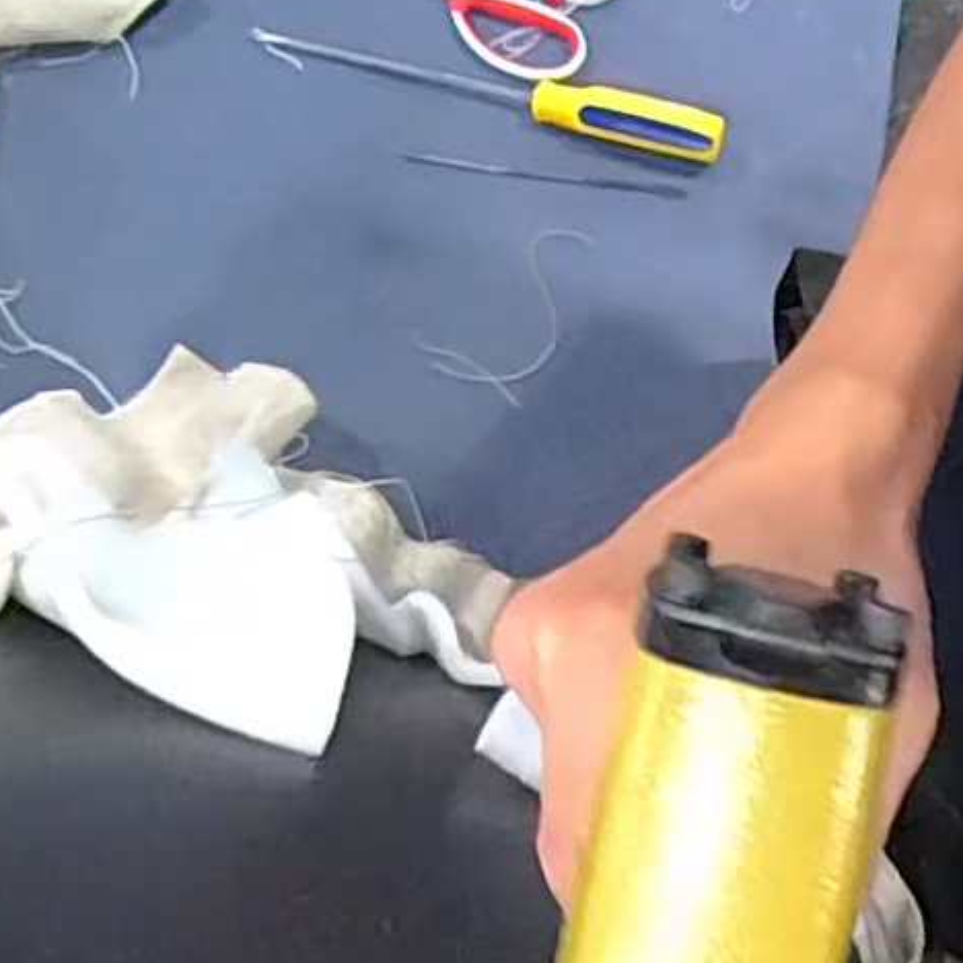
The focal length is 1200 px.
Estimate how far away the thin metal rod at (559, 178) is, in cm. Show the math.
Edge pixels: (404, 156), (686, 191)
Actual span across the line of sight ≈ 17.0 cm
Span in the image = √((686 − 404)² + (191 − 156)²) = 284 px
Depth = focal length × actual span ÷ span in the image = 1200 × 17.0 ÷ 284 = 71.8 cm
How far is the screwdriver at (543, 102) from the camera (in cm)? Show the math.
Edge pixels: (253, 30), (718, 160)
Actual span across the line of sight ≈ 29.1 cm
Span in the image = √((718 − 253)² + (160 − 30)²) = 483 px
Depth = focal length × actual span ÷ span in the image = 1200 × 29.1 ÷ 483 = 72.3 cm
